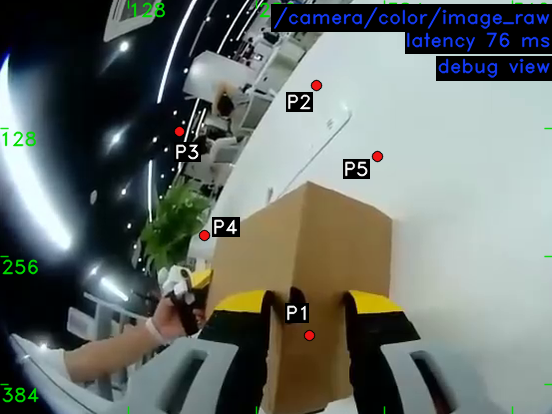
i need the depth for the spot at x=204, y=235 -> The camera is 74.2 centimeters from the spot at x=204, y=235.
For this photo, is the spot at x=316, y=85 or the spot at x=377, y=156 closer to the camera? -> The spot at x=377, y=156.
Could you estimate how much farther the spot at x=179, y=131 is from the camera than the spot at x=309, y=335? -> The spot at x=179, y=131 is 476.3 centimeters farther back.
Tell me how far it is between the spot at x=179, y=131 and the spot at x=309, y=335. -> Looks like 579.4 centimeters.
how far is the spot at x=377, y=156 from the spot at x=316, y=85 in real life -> Roughly 33.8 centimeters in a straight line.
